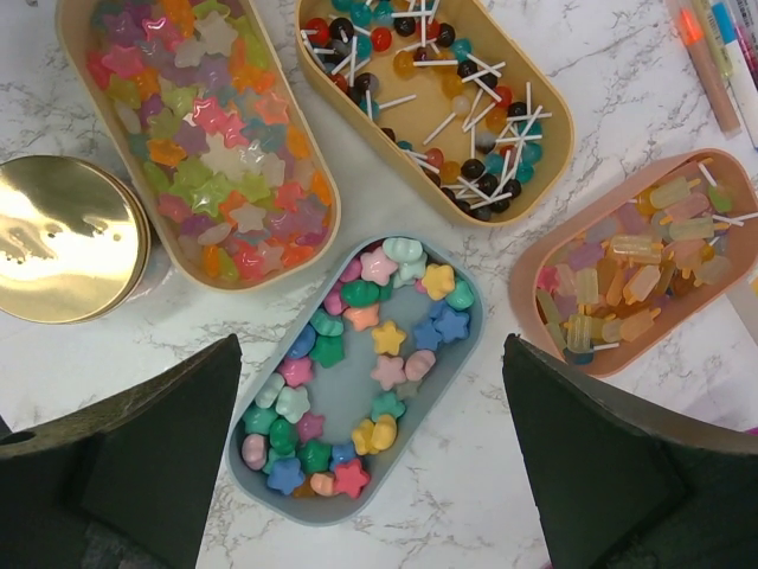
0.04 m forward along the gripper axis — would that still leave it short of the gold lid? Yes
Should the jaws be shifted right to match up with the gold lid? No
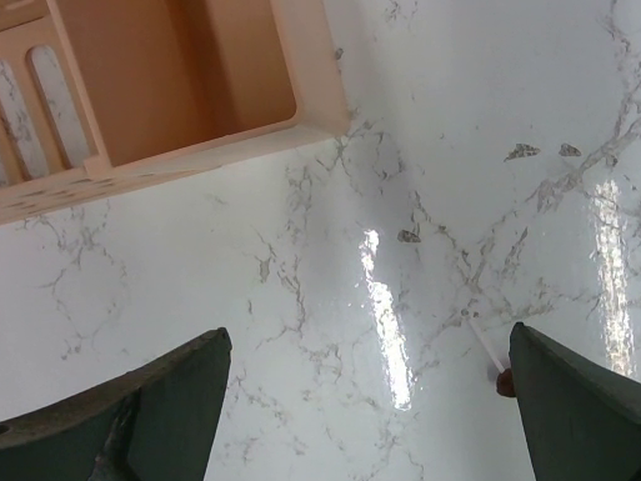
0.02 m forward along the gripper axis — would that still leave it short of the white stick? Yes
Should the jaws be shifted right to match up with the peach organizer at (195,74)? No
